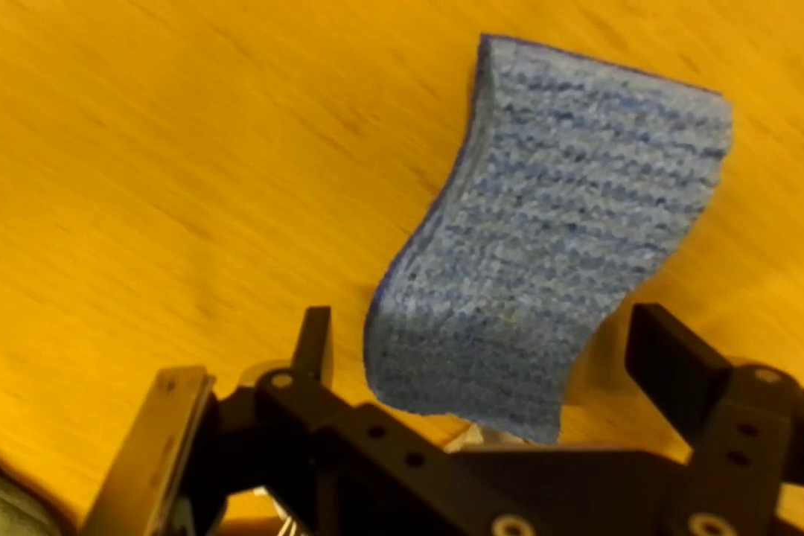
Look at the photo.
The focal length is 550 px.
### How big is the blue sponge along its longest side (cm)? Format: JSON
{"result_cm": 10.5}

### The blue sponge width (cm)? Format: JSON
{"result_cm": 5.8}

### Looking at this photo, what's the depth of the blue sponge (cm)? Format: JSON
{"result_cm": 13.7}

